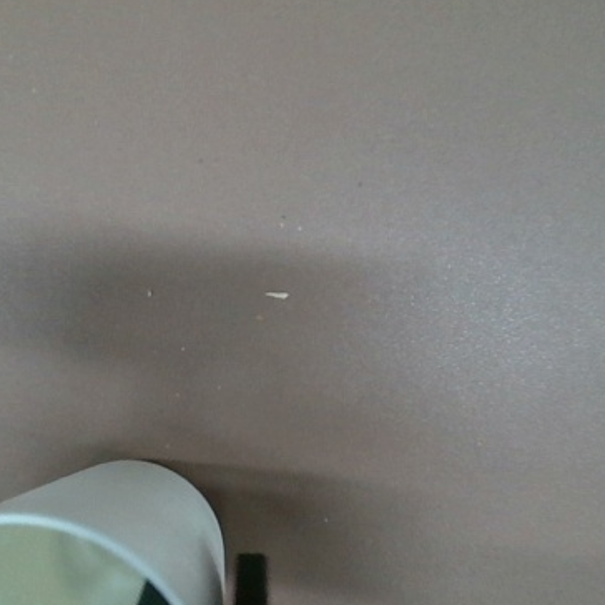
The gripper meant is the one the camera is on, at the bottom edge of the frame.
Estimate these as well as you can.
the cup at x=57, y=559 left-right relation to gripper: left
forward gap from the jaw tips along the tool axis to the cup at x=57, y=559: 2.7 centimetres
